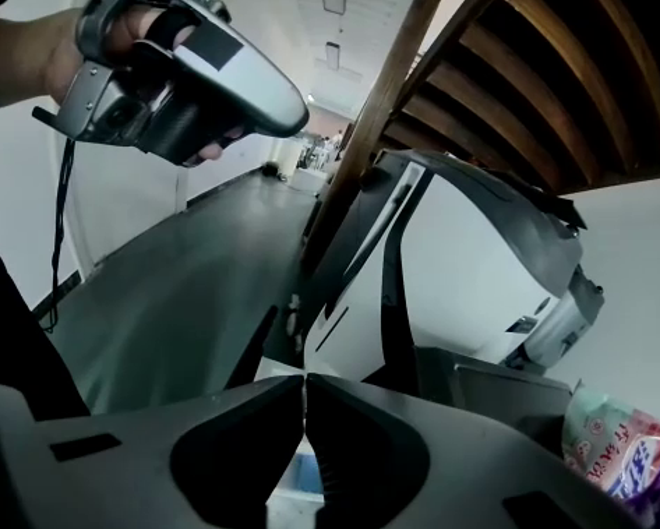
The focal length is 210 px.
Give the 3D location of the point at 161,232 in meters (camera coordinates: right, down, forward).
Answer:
(-1.256, -0.256, 1.279)

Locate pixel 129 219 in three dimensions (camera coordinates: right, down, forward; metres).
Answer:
(-1.288, -0.309, 0.996)

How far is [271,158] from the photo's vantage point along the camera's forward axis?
3544 millimetres

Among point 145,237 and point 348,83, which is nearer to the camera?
point 145,237

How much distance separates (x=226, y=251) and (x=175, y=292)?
1.768 feet

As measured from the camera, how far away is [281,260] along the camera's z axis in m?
1.643

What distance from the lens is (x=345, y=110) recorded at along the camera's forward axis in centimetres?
385.5

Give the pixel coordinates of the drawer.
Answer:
(293, 501)

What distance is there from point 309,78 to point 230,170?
8.691ft

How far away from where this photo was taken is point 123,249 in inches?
39.20

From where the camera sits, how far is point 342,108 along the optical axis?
12.501 ft

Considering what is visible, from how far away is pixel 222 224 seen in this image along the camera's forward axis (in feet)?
5.624

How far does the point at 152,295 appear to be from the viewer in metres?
0.893

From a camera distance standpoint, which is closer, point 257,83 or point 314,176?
point 257,83

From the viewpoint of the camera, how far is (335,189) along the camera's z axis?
1.463 meters

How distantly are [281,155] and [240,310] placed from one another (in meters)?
3.355

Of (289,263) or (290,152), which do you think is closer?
(289,263)

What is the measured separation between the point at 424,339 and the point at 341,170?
4.130 feet
